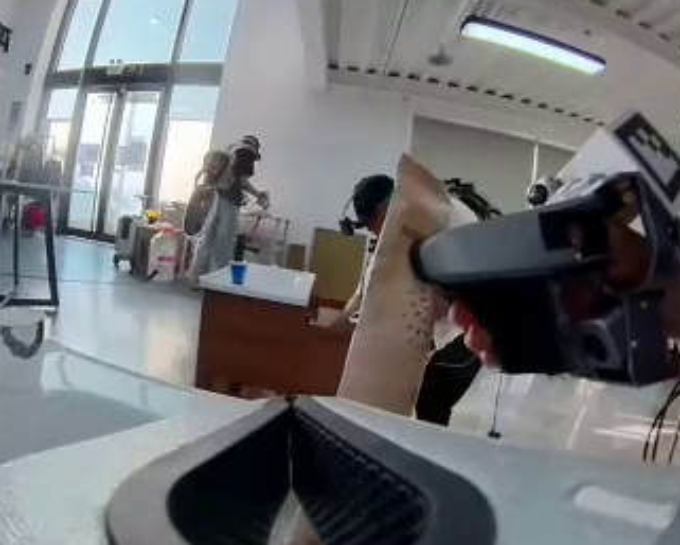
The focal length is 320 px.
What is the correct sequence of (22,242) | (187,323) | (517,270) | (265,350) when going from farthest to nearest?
(22,242)
(187,323)
(265,350)
(517,270)

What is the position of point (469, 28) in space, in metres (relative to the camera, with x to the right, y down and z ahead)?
(0.941, -1.633, 1.795)

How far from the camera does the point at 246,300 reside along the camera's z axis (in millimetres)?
1113

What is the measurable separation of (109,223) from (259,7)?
365.2cm

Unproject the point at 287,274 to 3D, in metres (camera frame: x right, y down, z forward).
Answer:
(-0.251, 0.012, 1.506)

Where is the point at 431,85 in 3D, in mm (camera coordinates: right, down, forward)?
(1124, -2158, 3375)

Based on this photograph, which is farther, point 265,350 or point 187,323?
point 187,323

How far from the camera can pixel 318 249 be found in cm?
364.1

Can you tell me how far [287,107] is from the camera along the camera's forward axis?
338.2 cm

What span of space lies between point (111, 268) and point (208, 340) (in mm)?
2485

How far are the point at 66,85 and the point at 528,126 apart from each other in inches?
269.03

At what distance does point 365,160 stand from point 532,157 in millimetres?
2193

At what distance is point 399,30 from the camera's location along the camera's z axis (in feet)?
8.02

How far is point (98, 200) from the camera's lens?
149.56 inches

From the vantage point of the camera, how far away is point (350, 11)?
224.4 centimetres

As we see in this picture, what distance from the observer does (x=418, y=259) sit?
15.0 cm

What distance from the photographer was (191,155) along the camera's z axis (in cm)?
376.7

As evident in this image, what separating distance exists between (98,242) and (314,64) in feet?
12.34

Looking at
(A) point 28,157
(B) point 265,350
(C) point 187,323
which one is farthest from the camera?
(A) point 28,157

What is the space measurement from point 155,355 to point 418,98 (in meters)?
3.70

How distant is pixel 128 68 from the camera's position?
3524 mm

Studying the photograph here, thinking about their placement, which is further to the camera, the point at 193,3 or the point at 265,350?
the point at 193,3

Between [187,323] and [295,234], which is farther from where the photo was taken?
[295,234]
